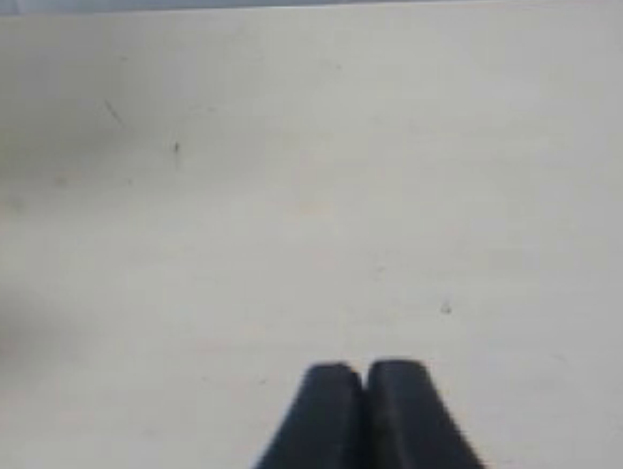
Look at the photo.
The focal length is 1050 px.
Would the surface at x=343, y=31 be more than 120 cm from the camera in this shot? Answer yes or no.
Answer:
No.
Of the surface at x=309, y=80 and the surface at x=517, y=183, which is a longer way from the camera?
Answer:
surface at x=309, y=80
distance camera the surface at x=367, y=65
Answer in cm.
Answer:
59
